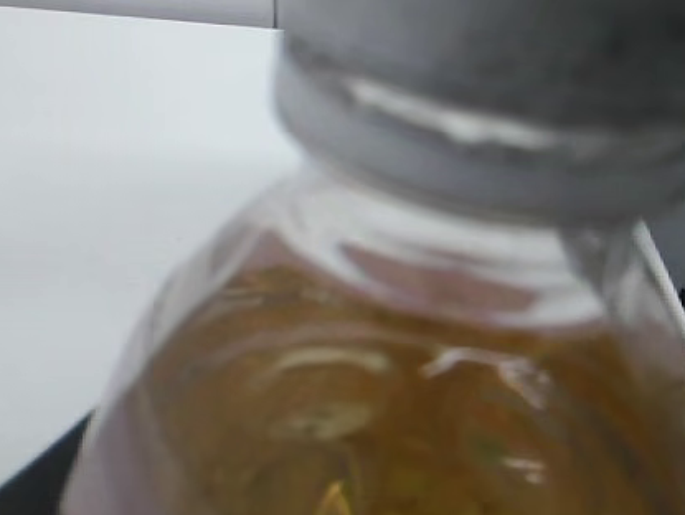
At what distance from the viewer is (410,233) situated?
40.7cm

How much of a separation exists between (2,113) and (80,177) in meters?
0.10

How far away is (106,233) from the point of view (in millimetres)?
397

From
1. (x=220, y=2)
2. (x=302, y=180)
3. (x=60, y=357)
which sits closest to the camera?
(x=60, y=357)

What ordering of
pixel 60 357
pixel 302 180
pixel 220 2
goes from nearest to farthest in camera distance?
pixel 60 357 → pixel 302 180 → pixel 220 2

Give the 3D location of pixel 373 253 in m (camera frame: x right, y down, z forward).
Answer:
(0.015, -0.002, 0.387)

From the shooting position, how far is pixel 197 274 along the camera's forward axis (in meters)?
0.37

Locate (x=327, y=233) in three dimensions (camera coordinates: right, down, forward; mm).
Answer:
(-7, -12, 398)

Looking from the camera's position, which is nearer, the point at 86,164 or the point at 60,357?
the point at 60,357

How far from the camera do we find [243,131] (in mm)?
492

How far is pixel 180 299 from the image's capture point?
14.08 inches

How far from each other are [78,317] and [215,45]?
0.32 meters

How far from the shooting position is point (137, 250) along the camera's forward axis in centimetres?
38.7

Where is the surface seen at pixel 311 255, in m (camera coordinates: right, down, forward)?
(-0.015, -0.001, 0.380)

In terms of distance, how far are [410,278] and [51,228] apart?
17.5cm

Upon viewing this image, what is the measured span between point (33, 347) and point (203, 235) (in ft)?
0.32

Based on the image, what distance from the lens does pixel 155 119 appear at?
49.9 cm

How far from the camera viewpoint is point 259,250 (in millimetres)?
383

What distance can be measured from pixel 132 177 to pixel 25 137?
8.0cm

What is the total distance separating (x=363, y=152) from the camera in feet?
1.53

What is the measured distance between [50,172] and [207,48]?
19.6cm

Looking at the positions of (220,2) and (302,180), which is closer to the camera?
(302,180)
